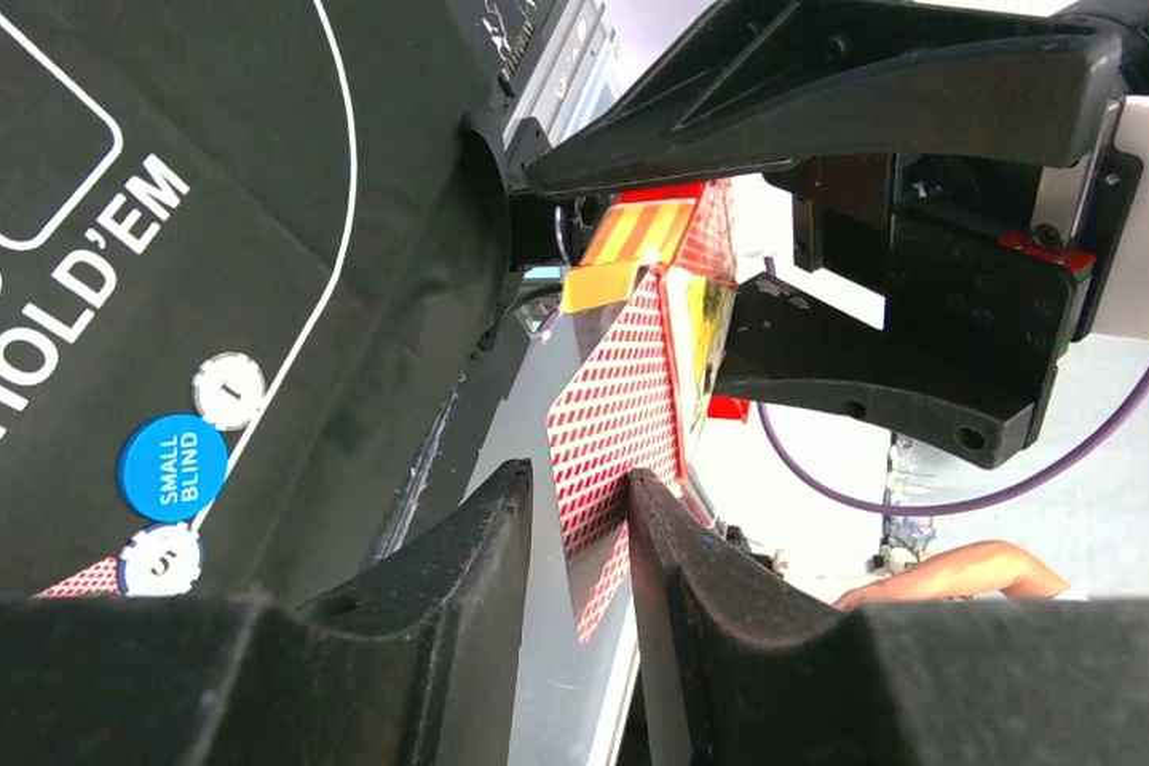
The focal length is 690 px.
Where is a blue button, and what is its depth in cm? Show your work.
Position in the image: (173, 458)
Edge pixels: (136, 431), (207, 502)
Apparent size = sqrt((207 - 136)^2 + (502 - 431)^2) = 100 px
Physical size ≈ 4.7 cm
Depth = focal length * physical size / apparent size = 690 * 4.7 / 100 = 32.4 cm
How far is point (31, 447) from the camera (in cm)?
27.1
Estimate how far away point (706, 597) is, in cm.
7.5
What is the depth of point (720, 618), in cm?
6.5
